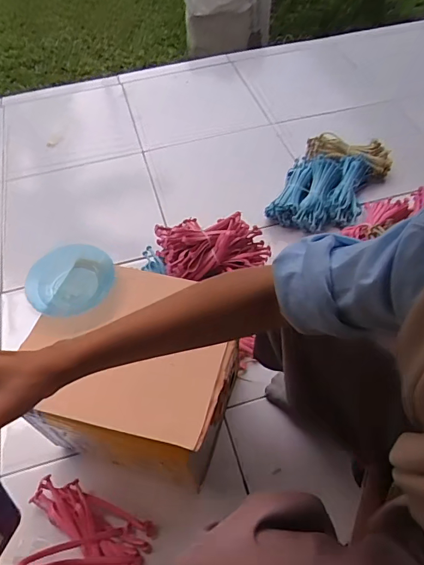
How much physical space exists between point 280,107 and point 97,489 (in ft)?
4.71

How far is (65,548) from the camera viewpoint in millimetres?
615

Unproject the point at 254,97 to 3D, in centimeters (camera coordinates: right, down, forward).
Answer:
(15.3, -67.0, 154.9)

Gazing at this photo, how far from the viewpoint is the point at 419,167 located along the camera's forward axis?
1.07 m

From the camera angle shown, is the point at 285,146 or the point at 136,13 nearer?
the point at 285,146

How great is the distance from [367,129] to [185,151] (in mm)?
571

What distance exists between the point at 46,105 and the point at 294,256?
4.307 feet

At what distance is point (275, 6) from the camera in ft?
5.79

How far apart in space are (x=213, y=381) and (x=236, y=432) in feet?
0.82

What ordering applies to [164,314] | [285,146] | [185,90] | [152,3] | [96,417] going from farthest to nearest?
[152,3] > [185,90] > [285,146] > [96,417] > [164,314]

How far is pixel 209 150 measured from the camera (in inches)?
49.03

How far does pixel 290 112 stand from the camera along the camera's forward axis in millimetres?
1665

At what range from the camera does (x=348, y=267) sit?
0.32 m

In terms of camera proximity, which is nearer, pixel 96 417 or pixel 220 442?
pixel 96 417

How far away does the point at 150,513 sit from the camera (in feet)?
2.22

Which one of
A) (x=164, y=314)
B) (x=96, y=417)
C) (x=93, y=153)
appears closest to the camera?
(x=164, y=314)

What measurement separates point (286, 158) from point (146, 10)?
153.8 centimetres

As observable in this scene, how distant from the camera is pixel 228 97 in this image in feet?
4.98

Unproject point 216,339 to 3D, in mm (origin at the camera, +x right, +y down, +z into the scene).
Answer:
(4, 54, 403)

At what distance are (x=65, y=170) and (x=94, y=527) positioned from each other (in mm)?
1383

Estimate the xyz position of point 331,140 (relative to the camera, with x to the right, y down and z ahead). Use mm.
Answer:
(299, -357, 1074)

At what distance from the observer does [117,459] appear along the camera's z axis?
2.204 ft

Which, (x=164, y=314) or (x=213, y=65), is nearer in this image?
(x=164, y=314)
